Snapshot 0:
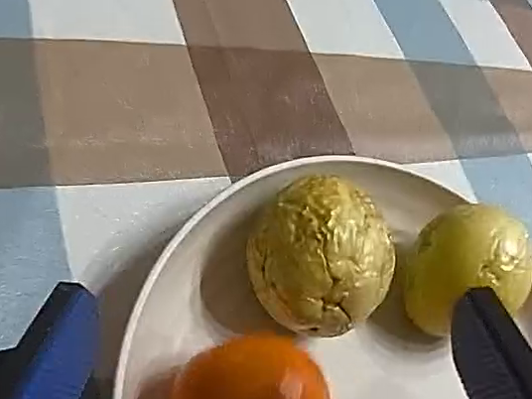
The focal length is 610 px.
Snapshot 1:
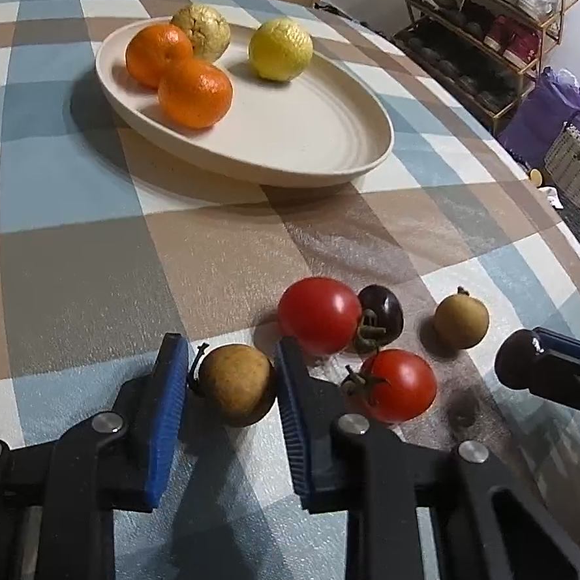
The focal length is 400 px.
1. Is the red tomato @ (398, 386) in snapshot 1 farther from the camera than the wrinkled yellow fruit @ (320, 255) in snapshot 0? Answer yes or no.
no
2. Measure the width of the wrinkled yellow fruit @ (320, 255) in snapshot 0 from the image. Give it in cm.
4.5 cm
